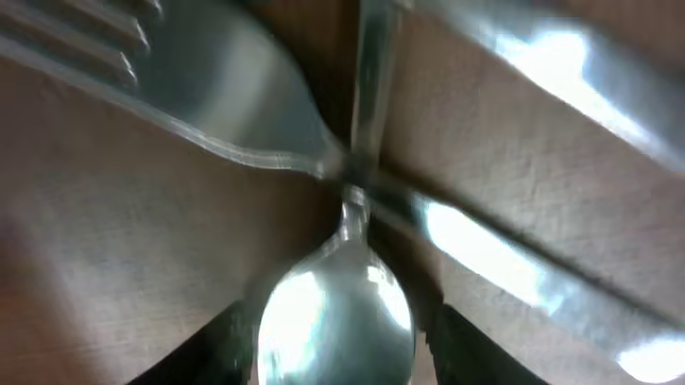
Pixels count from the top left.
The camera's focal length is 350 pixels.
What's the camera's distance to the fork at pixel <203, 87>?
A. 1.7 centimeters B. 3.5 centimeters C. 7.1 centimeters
C.
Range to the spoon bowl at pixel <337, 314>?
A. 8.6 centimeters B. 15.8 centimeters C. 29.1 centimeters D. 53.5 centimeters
A.
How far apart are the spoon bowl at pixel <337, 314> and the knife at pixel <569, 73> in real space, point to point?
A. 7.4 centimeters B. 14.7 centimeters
A.
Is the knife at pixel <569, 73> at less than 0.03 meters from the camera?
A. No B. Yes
A.
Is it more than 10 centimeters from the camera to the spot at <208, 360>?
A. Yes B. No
B.
